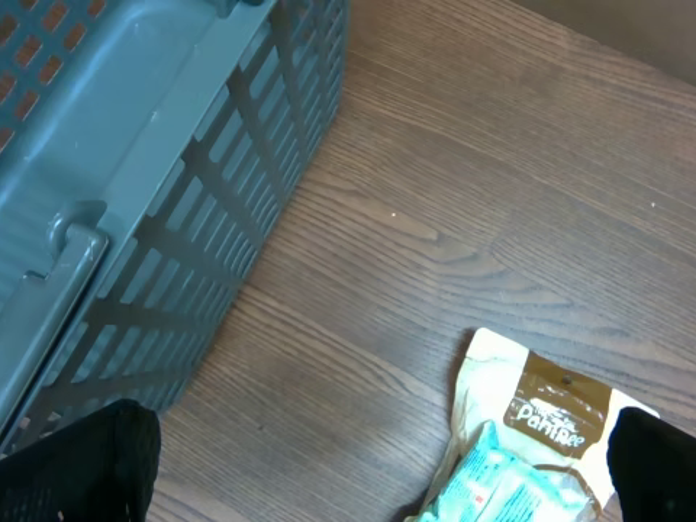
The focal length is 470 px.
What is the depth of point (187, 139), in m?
0.17
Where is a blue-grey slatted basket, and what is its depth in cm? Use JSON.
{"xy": [123, 116], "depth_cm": 42.0}
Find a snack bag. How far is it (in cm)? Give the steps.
Position in the image: (537, 413)
Opposite edges: (452, 425), (609, 498)
Span in the image = √((609 − 452)² + (498 − 425)²) = 173 px
Real span ≈ 12.8 cm
Distance from the camera = focal length × real span / span in the image = 470 × 12.8 / 173 = 34.8 cm
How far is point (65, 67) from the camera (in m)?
0.41
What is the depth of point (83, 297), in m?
0.16
